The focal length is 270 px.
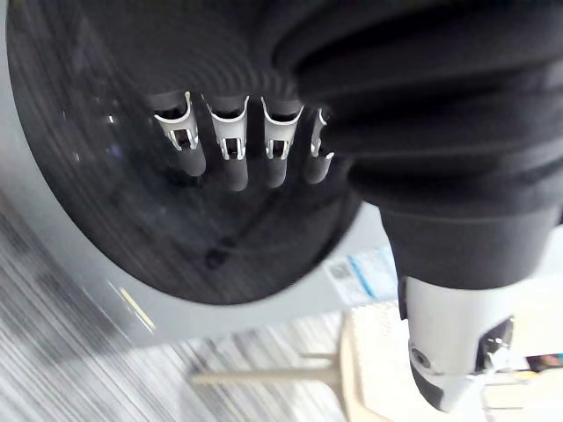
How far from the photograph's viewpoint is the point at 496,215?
4.9cm

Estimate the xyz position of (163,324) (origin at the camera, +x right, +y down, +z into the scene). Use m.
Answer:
(-0.235, 0.201, 0.504)

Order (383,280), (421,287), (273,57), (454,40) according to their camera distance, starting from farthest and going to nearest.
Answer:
(383,280) > (421,287) > (273,57) > (454,40)

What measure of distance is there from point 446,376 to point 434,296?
48mm

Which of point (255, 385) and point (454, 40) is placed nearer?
point (454, 40)

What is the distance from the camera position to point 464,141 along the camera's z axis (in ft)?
0.139

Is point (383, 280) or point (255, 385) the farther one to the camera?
point (255, 385)

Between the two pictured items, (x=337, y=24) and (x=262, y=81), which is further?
(x=262, y=81)

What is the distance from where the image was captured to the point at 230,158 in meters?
0.155

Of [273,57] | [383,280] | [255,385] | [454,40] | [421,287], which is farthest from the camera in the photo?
[255,385]

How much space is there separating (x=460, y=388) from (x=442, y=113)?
118mm

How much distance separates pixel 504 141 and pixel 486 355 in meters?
0.087

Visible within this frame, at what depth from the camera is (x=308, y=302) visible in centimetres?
34.4

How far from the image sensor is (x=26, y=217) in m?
0.490

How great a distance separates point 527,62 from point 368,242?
25.3 cm

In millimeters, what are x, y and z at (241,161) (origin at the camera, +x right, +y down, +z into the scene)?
(-28, -35, 161)

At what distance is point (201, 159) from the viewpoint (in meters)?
0.169

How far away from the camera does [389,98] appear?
0.048 meters

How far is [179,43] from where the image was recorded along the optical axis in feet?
0.199

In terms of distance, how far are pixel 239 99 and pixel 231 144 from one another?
0.124ft

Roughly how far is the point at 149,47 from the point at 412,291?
105 mm

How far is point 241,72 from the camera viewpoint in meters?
0.067

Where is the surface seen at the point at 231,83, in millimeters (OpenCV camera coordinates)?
(-15, -37, 73)
